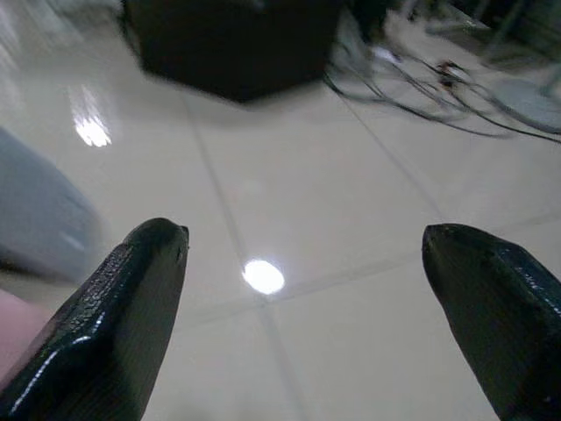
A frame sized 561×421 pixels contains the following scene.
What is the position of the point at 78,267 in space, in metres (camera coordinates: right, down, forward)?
(-0.342, 0.098, 0.599)

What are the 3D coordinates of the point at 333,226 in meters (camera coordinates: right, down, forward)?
(0.121, 0.040, 0.808)

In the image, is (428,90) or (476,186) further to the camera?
(428,90)

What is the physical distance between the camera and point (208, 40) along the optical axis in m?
0.919

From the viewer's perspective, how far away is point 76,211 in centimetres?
61.4

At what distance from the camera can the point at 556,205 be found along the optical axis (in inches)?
37.69

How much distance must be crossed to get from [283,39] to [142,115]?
42.5 cm

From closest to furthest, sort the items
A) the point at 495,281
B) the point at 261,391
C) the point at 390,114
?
the point at 495,281
the point at 261,391
the point at 390,114

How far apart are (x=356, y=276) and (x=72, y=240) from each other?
20.83 inches

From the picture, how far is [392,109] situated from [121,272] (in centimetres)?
121.8

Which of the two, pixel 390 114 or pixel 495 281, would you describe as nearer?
pixel 495 281

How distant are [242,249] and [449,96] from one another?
1.010 meters

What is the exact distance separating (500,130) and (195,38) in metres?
1.018

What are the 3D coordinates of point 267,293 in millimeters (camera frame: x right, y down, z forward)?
(-24, 160, 673)

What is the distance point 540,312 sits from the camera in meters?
0.060

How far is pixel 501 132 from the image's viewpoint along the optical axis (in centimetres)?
118.2

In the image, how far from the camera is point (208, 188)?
81.9cm

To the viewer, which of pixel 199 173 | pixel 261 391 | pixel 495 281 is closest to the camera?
pixel 495 281

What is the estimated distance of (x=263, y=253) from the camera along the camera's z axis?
0.733 metres

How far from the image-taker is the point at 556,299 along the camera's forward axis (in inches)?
2.41

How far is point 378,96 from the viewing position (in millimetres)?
1206

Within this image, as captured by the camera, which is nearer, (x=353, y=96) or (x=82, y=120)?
(x=82, y=120)
